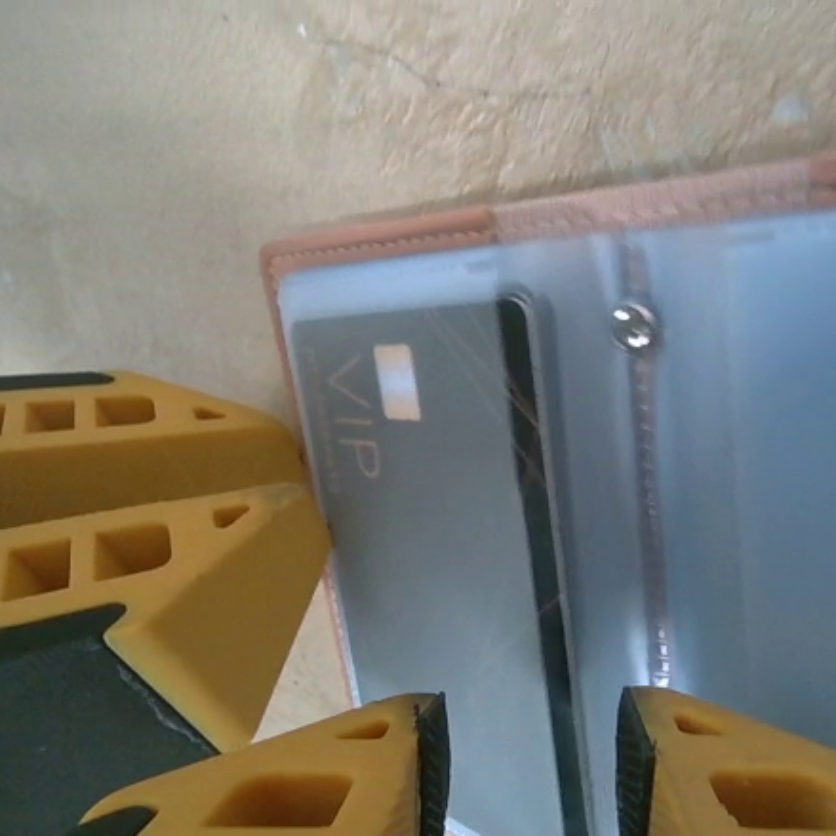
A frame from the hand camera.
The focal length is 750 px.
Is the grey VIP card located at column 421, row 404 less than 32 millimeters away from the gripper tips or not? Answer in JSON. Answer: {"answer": false}
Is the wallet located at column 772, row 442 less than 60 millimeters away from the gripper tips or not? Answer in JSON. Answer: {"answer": true}
